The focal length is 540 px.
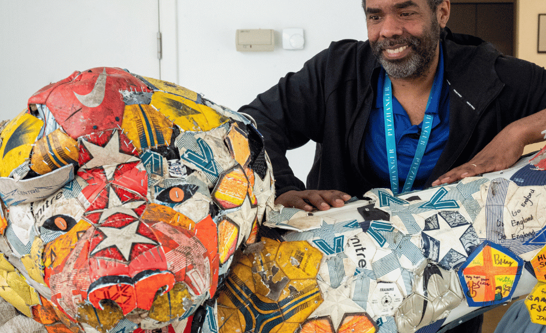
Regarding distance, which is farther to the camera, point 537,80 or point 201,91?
point 201,91

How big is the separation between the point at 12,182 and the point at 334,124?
2.86 ft

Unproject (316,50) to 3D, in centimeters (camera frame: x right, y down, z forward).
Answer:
(17, -47, 216)

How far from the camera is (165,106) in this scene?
2.08 ft

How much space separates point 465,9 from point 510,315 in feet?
14.2

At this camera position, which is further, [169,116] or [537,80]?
[537,80]

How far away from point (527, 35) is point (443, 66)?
353 centimetres

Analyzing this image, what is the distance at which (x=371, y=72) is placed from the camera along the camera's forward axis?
1325mm

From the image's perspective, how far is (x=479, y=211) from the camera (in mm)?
786

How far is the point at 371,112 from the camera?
131 centimetres

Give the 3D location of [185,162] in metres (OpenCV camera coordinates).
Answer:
(-0.10, 0.00, 0.61)

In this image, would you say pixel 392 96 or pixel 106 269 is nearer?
pixel 106 269

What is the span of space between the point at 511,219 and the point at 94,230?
22.7 inches

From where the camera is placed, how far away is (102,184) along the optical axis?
58 cm

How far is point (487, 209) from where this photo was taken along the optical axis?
786 mm

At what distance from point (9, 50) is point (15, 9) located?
0.17 meters

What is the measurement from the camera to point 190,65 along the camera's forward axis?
221 cm

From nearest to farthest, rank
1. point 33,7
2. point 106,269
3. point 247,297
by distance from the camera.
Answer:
1. point 106,269
2. point 247,297
3. point 33,7

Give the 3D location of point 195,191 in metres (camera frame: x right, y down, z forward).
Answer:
(-0.09, 0.03, 0.60)

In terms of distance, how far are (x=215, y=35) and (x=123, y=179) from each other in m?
1.69

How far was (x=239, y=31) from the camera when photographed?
214 cm

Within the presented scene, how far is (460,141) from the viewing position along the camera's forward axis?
118 centimetres

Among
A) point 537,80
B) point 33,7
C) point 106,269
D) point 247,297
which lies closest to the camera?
point 106,269
